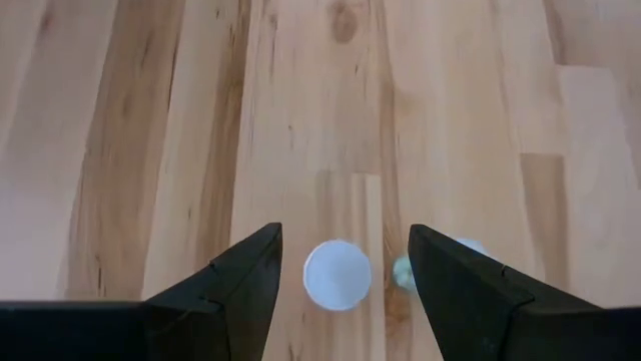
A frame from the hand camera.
<question>Find the depth of the white cap @ x=337, y=271.</question>
<answer>about 12.4 cm</answer>
<question>To grasp the white cap @ x=337, y=271, what opening width is needed?</question>
<answer>about 2.6 cm</answer>
